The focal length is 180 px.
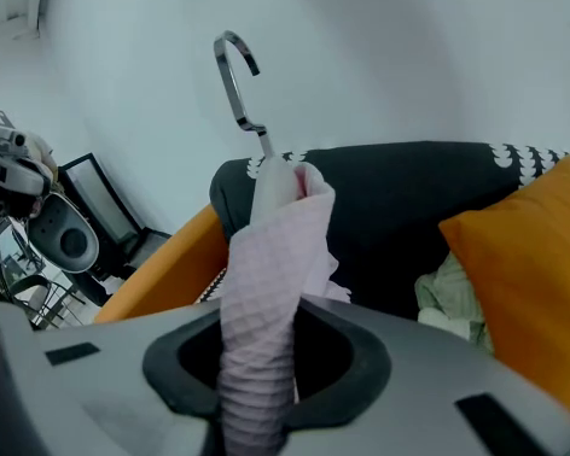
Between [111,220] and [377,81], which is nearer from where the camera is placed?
[377,81]

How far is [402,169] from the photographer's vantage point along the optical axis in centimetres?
33.0

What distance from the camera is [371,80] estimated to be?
277mm

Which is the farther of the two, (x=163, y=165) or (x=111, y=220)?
(x=111, y=220)

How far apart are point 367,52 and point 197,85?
19.02 inches

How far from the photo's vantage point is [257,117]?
0.43 meters

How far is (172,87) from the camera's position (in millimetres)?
454

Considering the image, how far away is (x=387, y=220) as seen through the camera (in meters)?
0.38

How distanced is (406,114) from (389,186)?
0.516ft

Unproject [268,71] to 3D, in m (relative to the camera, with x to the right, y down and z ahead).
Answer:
(-0.035, -0.366, 0.337)

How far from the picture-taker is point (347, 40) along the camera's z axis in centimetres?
23.8

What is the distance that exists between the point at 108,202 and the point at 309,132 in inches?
76.09

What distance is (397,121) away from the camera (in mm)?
312

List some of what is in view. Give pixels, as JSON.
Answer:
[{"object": "cloth", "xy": [273, 284]}]

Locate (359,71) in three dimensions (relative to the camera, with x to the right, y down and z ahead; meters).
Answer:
(0.156, -0.306, 0.275)

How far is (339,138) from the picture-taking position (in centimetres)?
38.9

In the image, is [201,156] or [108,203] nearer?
[201,156]

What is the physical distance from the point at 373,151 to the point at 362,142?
0.124ft
